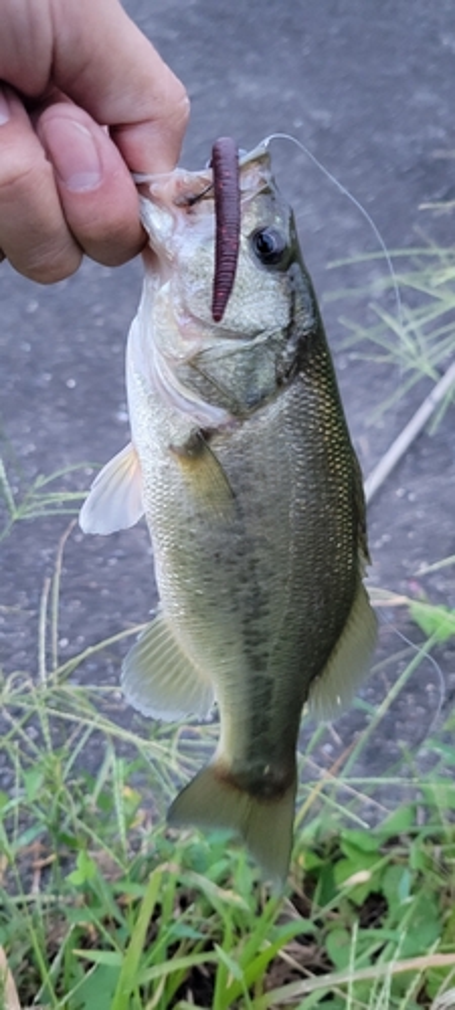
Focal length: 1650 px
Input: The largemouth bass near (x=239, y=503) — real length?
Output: 222 millimetres
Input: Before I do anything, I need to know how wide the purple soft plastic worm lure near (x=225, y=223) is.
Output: 7 millimetres
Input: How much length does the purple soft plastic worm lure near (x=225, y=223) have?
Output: 52 millimetres
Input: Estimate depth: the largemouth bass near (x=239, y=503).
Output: 511 millimetres
